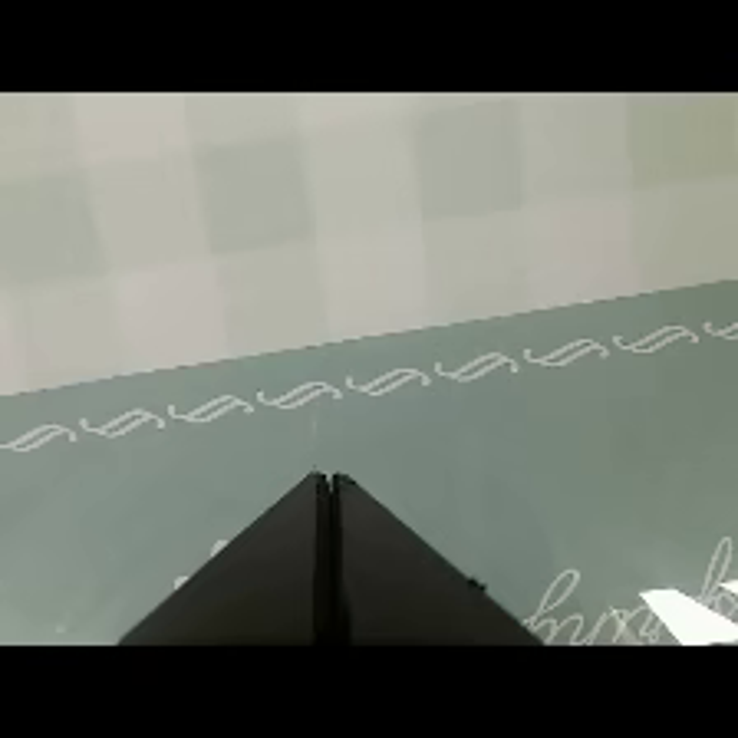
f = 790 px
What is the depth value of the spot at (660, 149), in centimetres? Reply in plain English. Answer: The spot at (660, 149) is at a depth of 29.1 centimetres.
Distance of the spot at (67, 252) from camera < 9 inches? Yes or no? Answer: No
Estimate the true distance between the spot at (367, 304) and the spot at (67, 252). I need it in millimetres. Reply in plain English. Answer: The 3D distance between the spot at (367, 304) and the spot at (67, 252) comes to 114 millimetres.
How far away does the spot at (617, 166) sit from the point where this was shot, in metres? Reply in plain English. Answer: The spot at (617, 166) appears at a camera distance of 0.292 metres.
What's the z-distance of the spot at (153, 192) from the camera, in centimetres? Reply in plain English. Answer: The spot at (153, 192) is at a depth of 29.1 centimetres.
